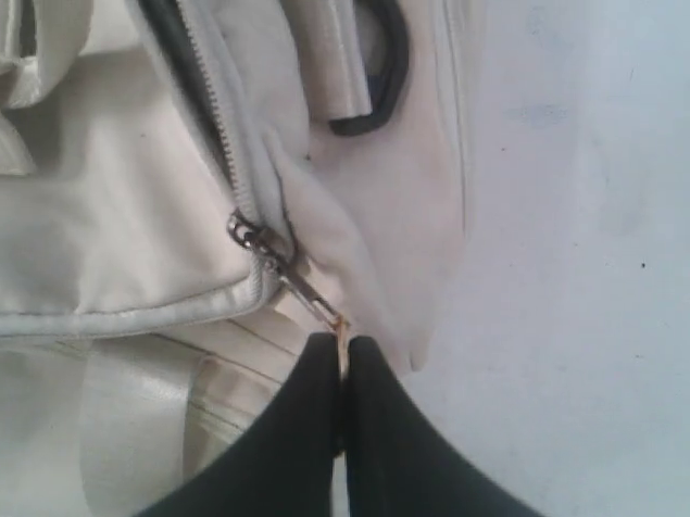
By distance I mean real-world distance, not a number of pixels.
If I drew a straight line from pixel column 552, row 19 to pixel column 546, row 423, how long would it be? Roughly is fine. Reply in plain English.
My estimate is 223mm.
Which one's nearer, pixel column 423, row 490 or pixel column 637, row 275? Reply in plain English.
That's pixel column 423, row 490.
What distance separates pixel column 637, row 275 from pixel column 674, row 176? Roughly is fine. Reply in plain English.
Estimated: 60mm.
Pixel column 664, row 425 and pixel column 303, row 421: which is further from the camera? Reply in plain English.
Looks like pixel column 664, row 425.
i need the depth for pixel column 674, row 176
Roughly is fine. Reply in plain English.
That's 301mm.
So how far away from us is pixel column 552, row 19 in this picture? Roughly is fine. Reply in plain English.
Depth: 299mm.
